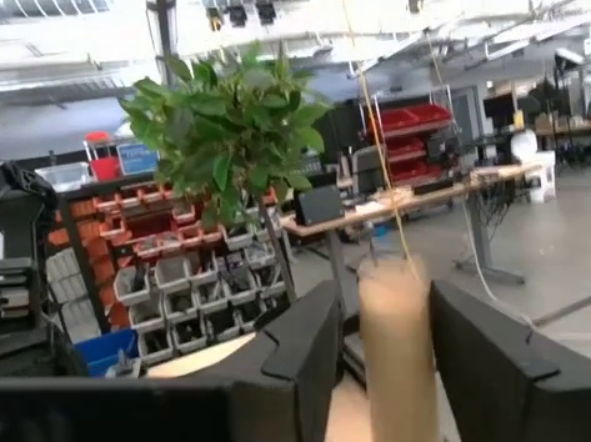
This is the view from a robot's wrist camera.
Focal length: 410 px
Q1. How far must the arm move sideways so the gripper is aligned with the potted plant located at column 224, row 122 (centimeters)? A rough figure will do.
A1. left: 13cm

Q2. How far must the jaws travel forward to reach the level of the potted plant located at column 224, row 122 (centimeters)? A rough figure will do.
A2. 32cm

